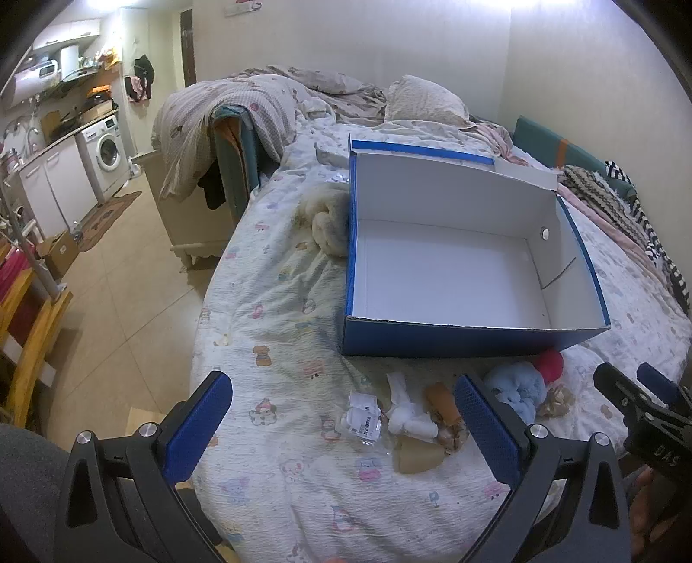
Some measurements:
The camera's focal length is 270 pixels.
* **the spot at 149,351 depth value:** 0.781m.
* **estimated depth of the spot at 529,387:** 0.232m.
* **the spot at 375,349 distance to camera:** 0.273m.
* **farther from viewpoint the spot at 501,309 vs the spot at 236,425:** The spot at 501,309.
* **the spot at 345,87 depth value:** 1.191m.
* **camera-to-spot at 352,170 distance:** 0.290m.
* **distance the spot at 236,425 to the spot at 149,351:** 0.829m.
